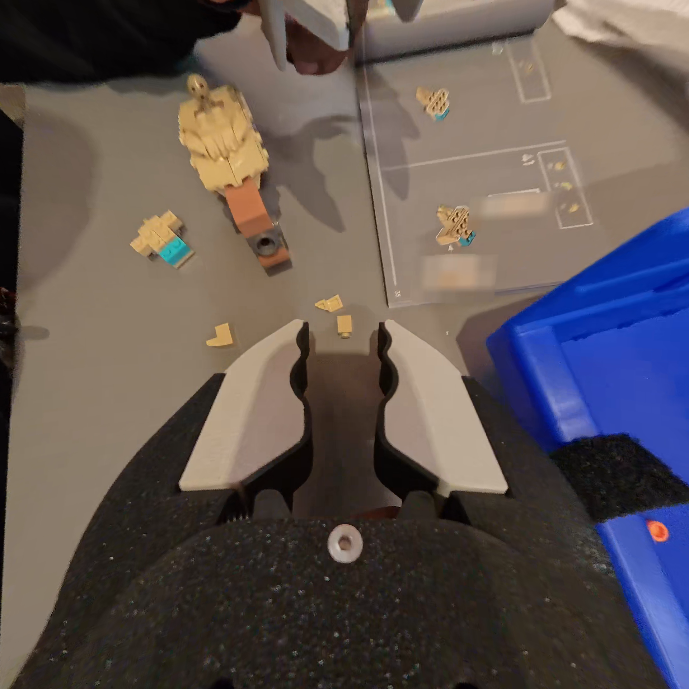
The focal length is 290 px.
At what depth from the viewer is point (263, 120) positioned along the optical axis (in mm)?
212

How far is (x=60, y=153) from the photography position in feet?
0.73

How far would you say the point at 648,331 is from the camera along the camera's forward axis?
150 millimetres

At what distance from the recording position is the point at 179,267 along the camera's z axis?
19.0cm

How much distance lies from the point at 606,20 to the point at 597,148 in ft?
0.33

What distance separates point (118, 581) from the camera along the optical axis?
48 mm

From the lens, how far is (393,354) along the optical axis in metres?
0.10

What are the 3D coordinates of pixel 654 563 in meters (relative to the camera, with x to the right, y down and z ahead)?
(0.094, 0.067, 0.088)

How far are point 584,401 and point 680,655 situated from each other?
0.237 feet

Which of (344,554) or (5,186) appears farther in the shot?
(5,186)

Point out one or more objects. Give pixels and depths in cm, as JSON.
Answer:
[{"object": "small tan brick", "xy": [345, 325], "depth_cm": 16.1}, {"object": "open instruction booklet", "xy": [484, 168], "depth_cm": 18.2}, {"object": "grey table", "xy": [93, 373], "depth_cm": 17.7}, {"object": "small tan-and-teal sub-assembly", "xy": [162, 238], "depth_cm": 17.9}]

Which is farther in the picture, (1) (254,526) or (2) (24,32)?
(2) (24,32)

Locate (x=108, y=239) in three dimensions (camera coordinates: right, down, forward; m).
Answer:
(-0.163, -0.073, 0.200)

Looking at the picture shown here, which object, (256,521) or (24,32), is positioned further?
(24,32)

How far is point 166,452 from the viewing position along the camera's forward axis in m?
0.07

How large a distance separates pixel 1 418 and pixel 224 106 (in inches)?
9.04

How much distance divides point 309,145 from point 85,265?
6.85 inches

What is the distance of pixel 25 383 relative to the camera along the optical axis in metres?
0.18
